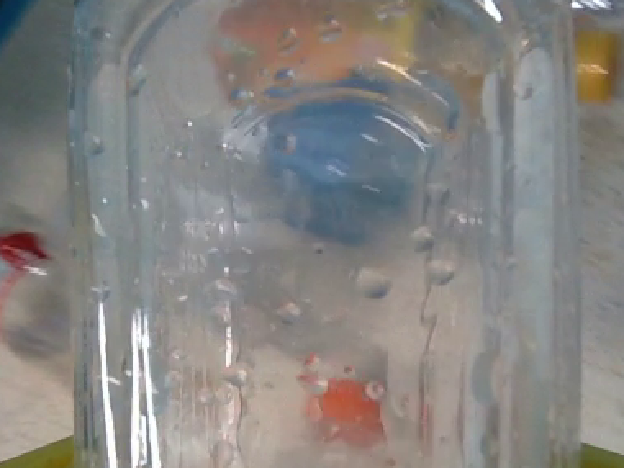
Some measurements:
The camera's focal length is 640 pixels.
Length of the straight line joining the spot at pixel (36,226) and the spot at pixel (592,195), in centimetres? Number only.
35.9
If you measured from the camera, how much farther would the spot at pixel (40,274) be than the spot at pixel (592,195), in centimetres? Number only.
5.8
Need the farther of the spot at pixel (0,184) and the spot at pixel (621,439) from the camera.
spot at pixel (0,184)
